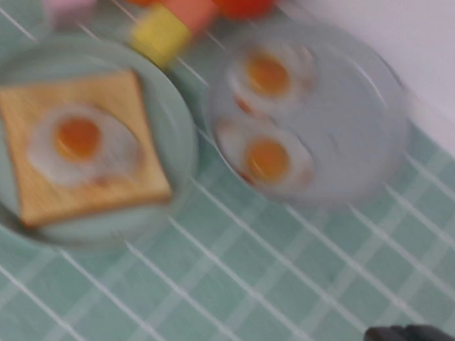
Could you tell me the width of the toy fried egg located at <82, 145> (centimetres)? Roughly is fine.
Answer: Maybe 8 centimetres.
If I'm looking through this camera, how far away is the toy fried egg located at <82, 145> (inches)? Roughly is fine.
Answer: Its depth is about 18 inches.
